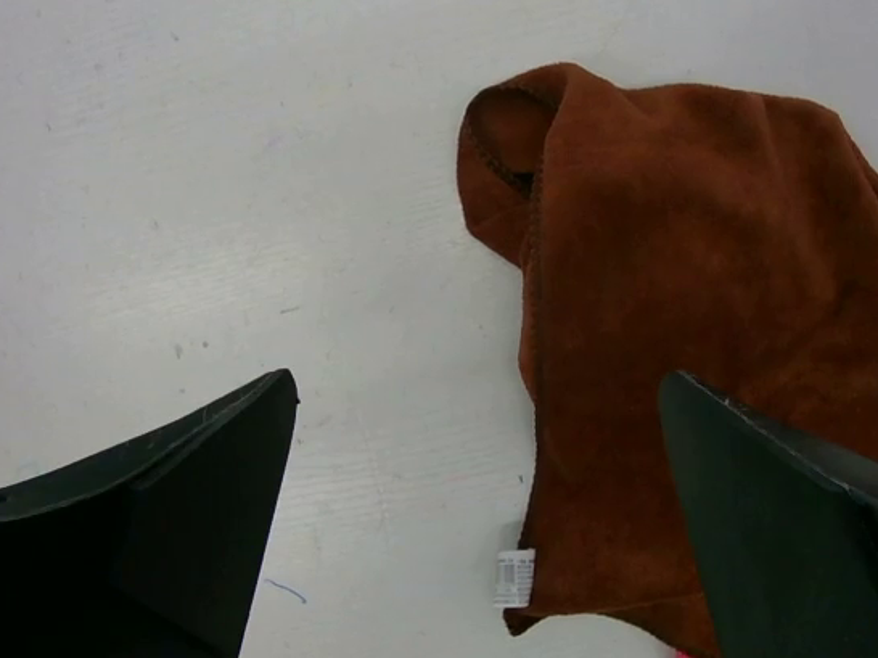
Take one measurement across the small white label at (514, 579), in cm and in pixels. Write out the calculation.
Physical size: about 2.4 cm
Endpoints: (512, 606), (517, 550)
Size in pixels = sqrt((517 - 512)^2 + (606 - 550)^2) = 56 px
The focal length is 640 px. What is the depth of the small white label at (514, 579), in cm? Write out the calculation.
Depth = focal length * physical size / size in pixels = 640 * 2.4 / 56 = 27.4 cm
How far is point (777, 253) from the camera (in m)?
0.26
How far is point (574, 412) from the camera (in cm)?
27.6
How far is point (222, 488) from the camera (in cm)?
10.7
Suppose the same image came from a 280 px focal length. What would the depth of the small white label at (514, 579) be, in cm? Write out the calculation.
Depth = focal length * physical size / size in pixels = 280 * 2.4 / 56 = 12.0 cm
